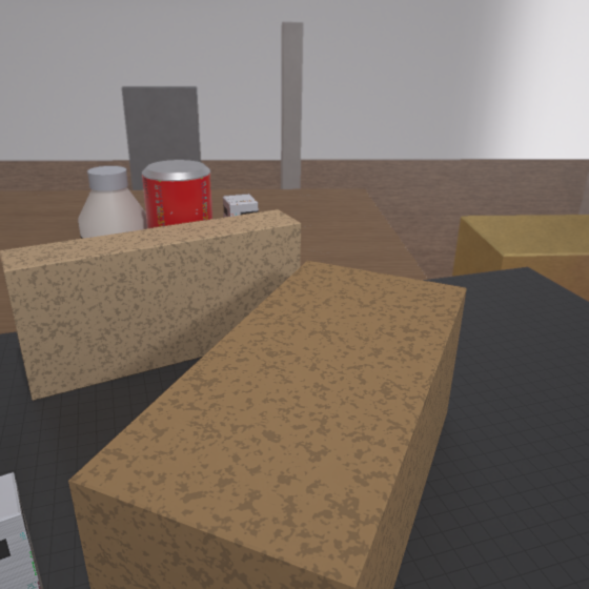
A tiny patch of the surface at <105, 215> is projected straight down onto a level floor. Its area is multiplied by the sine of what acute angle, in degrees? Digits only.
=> 30
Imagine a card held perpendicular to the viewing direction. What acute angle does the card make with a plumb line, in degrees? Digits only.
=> 26
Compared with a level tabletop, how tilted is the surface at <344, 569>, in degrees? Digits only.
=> 0
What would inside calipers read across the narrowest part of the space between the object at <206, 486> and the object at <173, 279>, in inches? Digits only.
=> 2.4
